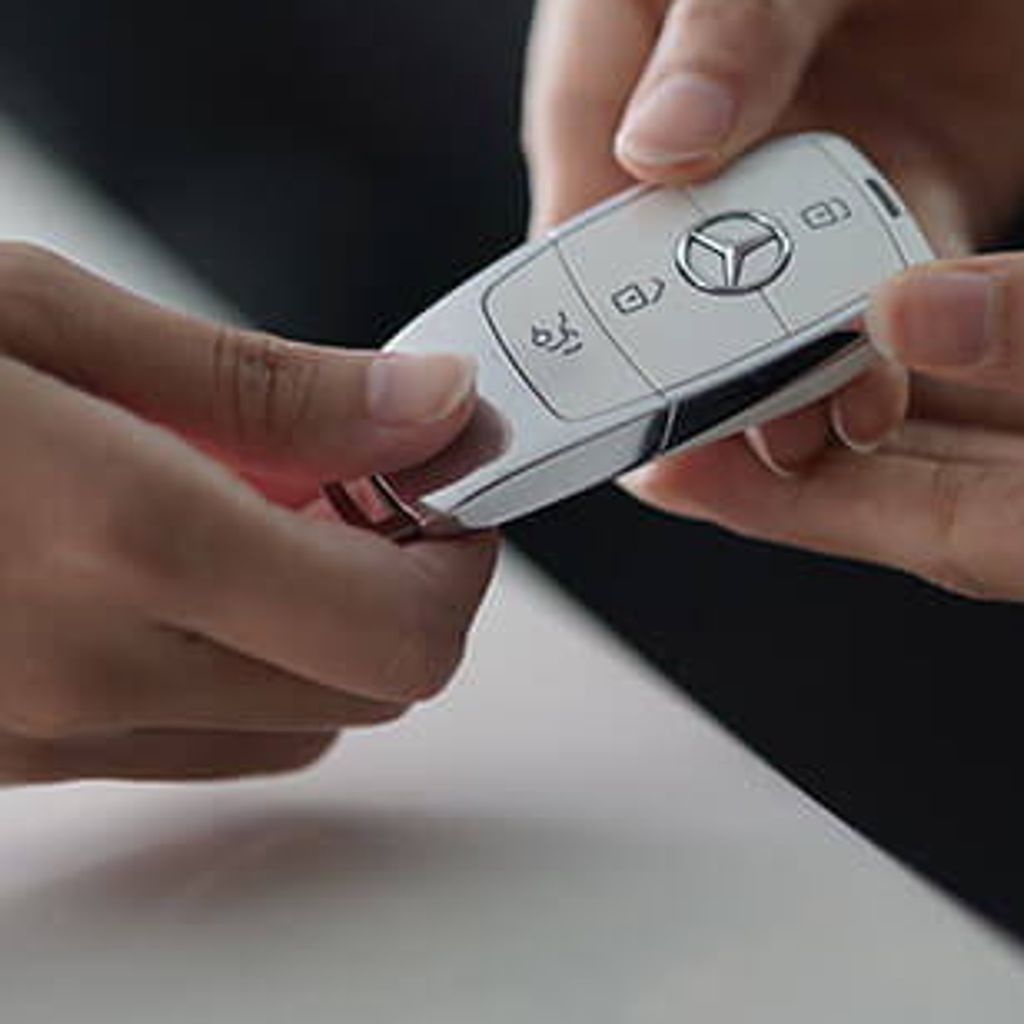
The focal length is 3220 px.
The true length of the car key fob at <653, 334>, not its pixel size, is 7.3 centimetres.
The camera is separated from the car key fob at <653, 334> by 36.4 centimetres.
